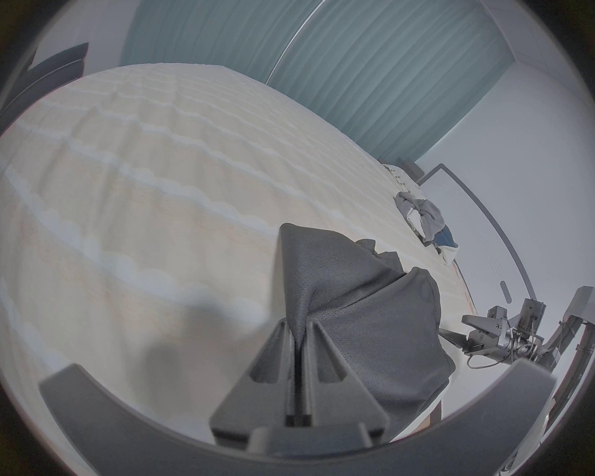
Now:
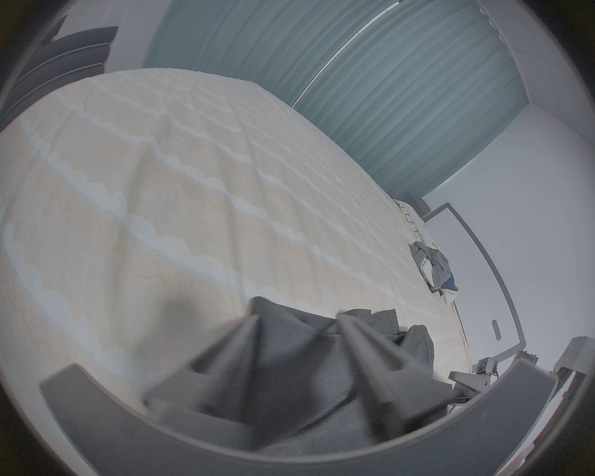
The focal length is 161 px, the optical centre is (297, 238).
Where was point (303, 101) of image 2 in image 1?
[275, 76]
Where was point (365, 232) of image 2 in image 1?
[313, 162]
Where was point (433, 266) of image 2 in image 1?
[422, 216]
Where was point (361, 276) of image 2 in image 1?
[285, 185]
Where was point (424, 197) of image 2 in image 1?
[417, 161]
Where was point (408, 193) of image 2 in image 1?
[400, 159]
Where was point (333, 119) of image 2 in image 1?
[309, 89]
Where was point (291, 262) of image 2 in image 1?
[176, 155]
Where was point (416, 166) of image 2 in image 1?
[403, 129]
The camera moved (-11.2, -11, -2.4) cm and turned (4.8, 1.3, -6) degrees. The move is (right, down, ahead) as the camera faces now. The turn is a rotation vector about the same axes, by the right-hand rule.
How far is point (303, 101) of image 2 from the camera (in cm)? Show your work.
In image 1: (275, 76)
Lens distortion: too large to triangulate
Depth by eye: about 106.9 cm
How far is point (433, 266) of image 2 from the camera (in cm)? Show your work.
In image 1: (422, 216)
Lens distortion: too large to triangulate
Depth by eye: about 54.3 cm
